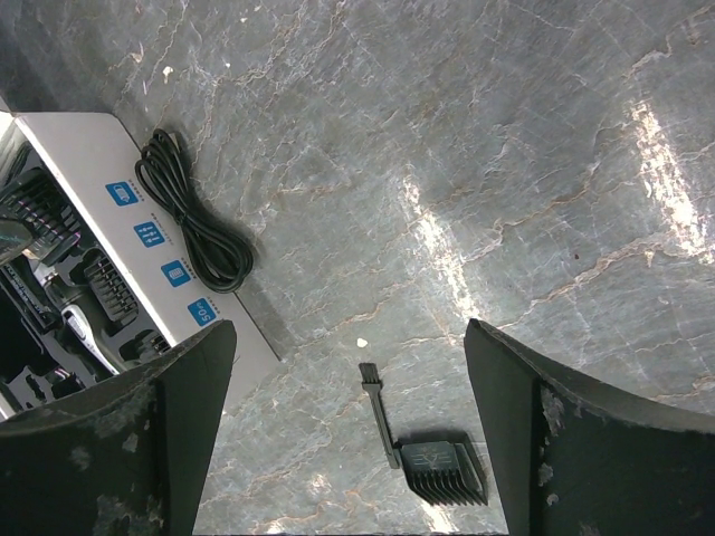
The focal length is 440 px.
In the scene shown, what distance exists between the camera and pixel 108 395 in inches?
3.33

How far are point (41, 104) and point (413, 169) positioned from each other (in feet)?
0.952

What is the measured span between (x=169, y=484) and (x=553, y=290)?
0.600 ft

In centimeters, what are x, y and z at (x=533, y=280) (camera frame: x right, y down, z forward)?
(8.7, 0.6, 21.3)

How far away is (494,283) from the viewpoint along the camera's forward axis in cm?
22.2

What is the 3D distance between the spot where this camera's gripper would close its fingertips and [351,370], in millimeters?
141

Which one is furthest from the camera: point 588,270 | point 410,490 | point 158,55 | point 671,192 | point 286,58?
point 410,490

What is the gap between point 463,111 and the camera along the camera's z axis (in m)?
0.201

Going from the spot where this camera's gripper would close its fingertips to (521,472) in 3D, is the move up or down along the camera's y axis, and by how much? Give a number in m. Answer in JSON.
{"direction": "down", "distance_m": 0.027}

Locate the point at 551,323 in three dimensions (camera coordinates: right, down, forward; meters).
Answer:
(0.098, 0.027, 0.217)

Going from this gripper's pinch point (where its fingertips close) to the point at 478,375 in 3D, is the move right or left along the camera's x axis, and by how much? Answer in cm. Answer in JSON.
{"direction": "right", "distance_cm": 4.0}

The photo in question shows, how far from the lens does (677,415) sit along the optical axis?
7.0 cm

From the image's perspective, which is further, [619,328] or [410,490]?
[410,490]

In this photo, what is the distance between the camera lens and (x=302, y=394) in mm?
309

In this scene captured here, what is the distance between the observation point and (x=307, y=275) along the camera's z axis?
27.1 centimetres

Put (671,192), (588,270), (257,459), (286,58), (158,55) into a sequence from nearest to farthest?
(671,192)
(588,270)
(286,58)
(158,55)
(257,459)

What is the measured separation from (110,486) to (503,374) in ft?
0.291

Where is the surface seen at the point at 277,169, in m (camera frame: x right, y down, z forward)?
(-0.045, -0.058, 0.254)

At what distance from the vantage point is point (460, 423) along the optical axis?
0.260 metres

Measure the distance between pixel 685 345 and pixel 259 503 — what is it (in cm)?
34.1

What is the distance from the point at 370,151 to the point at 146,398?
0.172 m

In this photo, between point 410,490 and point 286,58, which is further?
point 410,490

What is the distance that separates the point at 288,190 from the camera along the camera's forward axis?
25.6 centimetres

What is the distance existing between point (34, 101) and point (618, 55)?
37.9 centimetres

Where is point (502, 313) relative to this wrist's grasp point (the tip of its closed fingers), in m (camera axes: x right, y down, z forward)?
(0.078, 0.002, 0.077)

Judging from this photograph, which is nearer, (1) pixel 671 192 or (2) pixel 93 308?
(1) pixel 671 192

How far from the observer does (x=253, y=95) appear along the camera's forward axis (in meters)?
0.244
